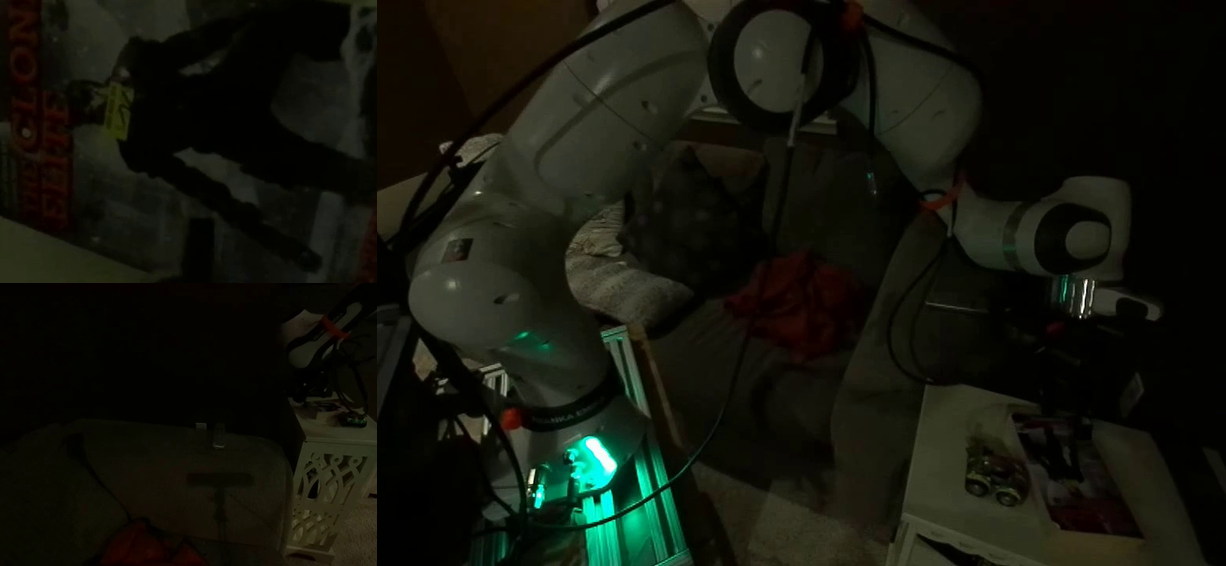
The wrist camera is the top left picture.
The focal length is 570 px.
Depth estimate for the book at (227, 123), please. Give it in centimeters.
It's 18.1 cm away.
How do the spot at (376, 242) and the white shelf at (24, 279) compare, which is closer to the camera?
The spot at (376, 242) is nearer the lens.
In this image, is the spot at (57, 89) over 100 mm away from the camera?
Yes.
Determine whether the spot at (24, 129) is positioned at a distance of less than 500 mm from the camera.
Yes.
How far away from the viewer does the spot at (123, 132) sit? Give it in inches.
It's about 8.0 in away.
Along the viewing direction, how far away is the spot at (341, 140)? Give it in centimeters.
It's 16.4 cm away.
